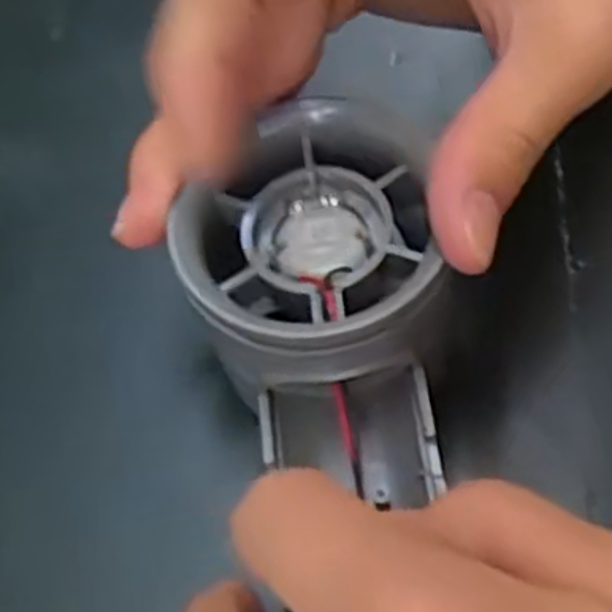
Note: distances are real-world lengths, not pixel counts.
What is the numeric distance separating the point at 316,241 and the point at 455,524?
67mm

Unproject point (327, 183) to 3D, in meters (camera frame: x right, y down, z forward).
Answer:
(0.005, -0.026, 0.203)

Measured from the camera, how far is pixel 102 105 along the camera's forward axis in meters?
0.286

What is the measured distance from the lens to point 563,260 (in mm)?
238

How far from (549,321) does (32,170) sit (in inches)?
5.91

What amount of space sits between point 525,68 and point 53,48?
0.580 ft

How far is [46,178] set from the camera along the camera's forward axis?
0.273 m

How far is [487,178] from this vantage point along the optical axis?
0.576ft

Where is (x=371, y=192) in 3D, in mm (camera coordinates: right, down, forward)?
(14, -24, 199)

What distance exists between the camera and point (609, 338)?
23.8cm

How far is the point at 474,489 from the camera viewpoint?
0.165m

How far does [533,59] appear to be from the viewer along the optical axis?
0.178 m

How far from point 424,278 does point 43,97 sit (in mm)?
161

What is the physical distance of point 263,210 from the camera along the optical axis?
0.201m

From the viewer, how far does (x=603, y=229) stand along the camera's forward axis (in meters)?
0.237

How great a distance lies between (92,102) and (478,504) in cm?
18.2

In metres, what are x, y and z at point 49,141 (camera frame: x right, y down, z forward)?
(-0.073, -0.048, 0.279)
